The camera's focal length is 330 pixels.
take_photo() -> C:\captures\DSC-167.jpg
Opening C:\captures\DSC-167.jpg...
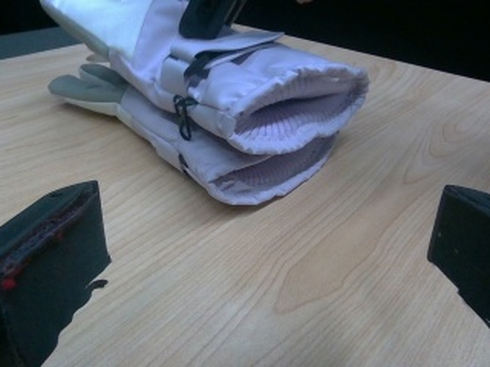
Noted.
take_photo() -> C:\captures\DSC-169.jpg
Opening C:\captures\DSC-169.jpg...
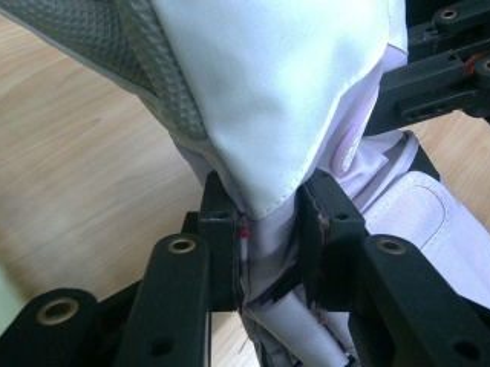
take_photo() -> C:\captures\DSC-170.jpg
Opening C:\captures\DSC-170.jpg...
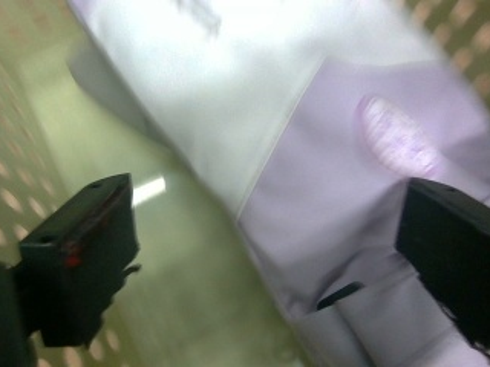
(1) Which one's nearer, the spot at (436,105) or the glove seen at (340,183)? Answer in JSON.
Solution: {"value": "glove seen at (340,183)"}
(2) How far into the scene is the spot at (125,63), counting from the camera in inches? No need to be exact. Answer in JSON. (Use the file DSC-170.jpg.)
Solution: {"value_in": 4}
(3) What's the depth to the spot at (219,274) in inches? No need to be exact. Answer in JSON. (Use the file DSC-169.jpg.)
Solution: {"value_in": 3}
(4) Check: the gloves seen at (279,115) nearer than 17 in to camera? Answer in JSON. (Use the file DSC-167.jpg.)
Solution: {"value": true}
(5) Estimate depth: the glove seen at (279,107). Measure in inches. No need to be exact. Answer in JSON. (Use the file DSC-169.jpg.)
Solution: {"value_in": 3}
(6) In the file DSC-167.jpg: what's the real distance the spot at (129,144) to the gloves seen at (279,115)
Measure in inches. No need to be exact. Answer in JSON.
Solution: {"value_in": 5}
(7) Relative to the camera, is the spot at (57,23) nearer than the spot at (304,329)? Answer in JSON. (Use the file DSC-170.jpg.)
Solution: {"value": false}
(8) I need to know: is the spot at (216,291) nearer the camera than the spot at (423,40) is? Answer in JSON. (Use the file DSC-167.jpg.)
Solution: {"value": true}
